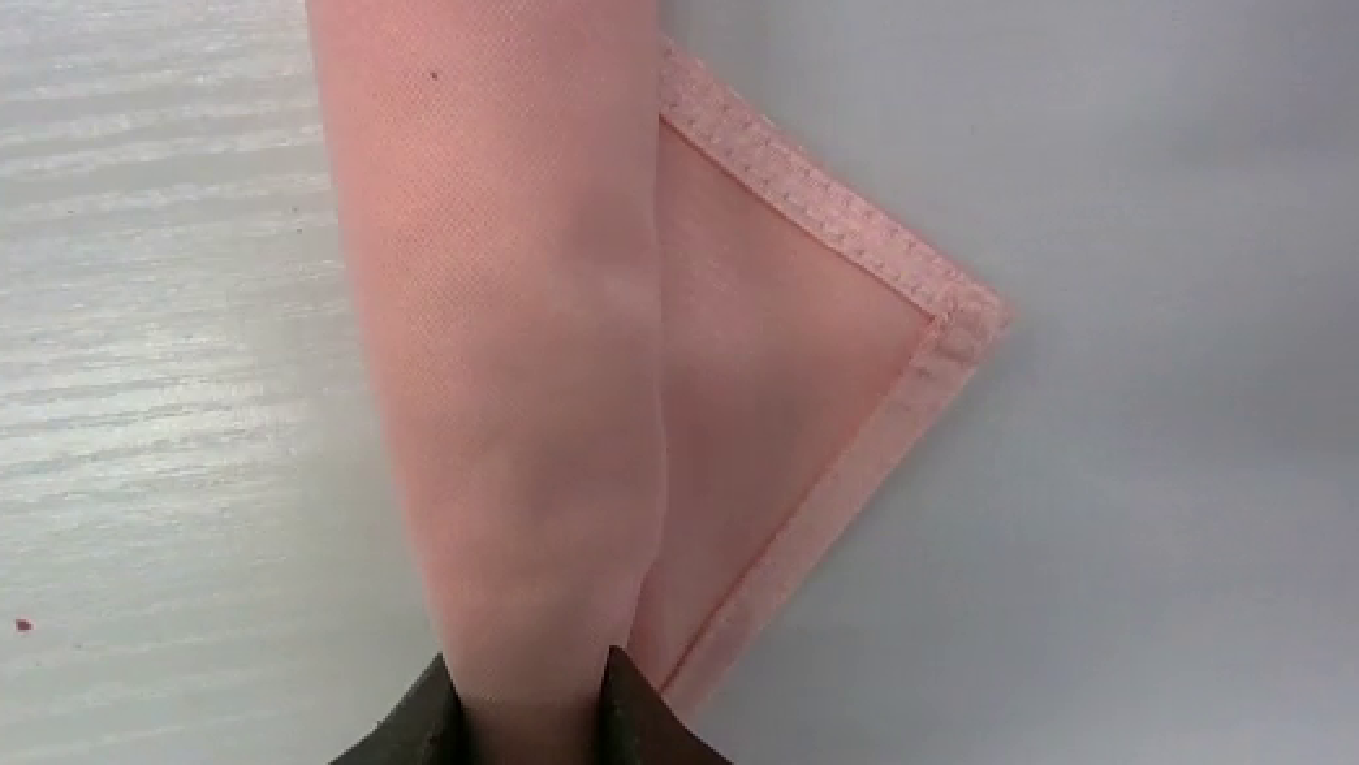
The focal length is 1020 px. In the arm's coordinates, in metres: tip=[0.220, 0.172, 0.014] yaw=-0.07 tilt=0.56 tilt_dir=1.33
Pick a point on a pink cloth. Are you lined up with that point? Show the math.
Pink cloth: pixel (782, 357)
Going straight down, the gripper lands at: (528, 664)
Offset right in the image ≈ 0.037 m
Offset up in the image ≈ 0.044 m
Image right, in the arm's axes = (cos(yaw), sin(yaw)) = (cos(-0.07), sin(-0.07)) = (0.998, -0.070)
Image up, in the arm's axes = (-sin(yaw), cos(yaw)) = (0.070, 0.998)
Move = offset right × image right + offset up × image up = 0.037 × (0.998, -0.070) + 0.044 × (0.070, 0.998) = (0.040, 0.041) m
Goal = tip + move = (0.220, 0.172) + (0.040, 0.041) = (0.260, 0.213) m
Length of the move = √(0.040² + 0.041²) = 0.057 m
Lined up (within 0.02 m)? 0.057 ≥ 0.02, so no
